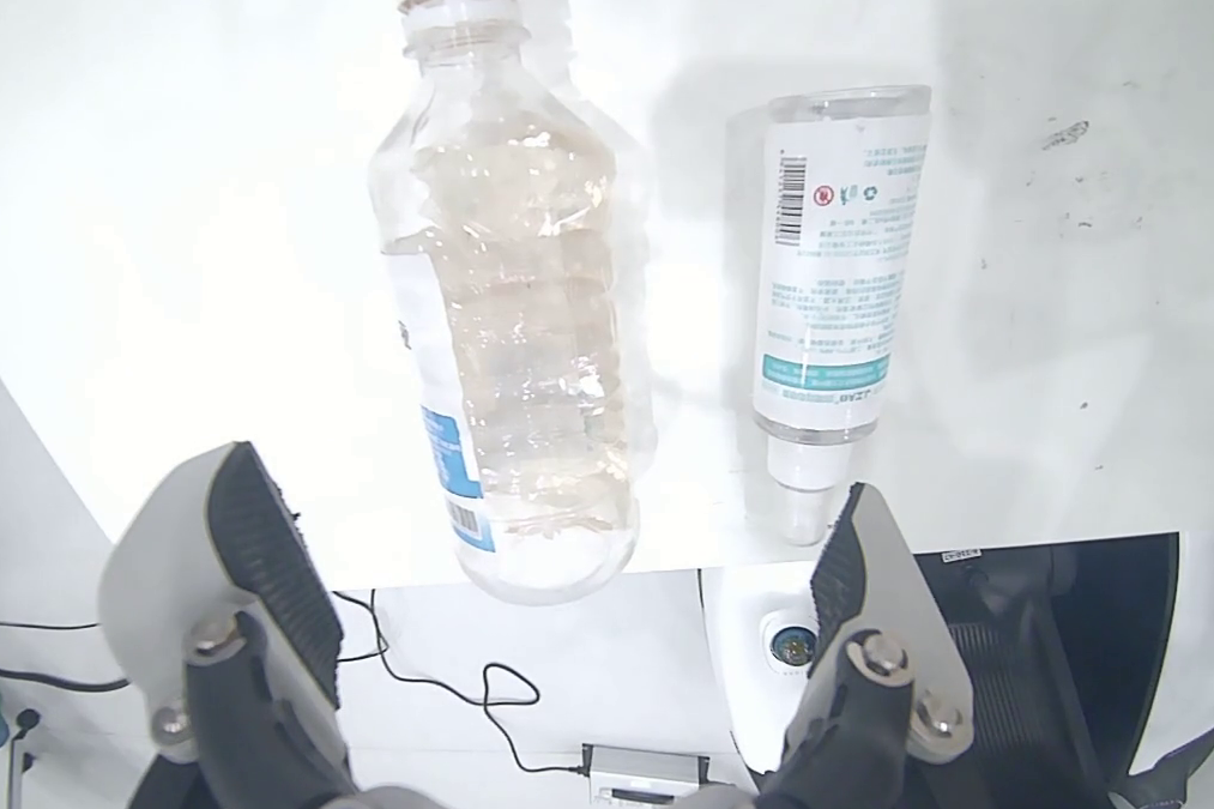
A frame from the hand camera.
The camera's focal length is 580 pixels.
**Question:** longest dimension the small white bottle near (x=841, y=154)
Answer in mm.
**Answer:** 137 millimetres.

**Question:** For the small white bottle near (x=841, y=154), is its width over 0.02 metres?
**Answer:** Yes.

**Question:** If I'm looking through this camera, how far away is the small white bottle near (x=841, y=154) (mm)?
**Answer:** 134 millimetres.

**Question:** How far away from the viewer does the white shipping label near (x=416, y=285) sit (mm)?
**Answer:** 160 millimetres.

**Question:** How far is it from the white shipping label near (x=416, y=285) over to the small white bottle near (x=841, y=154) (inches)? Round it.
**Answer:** 4 inches.

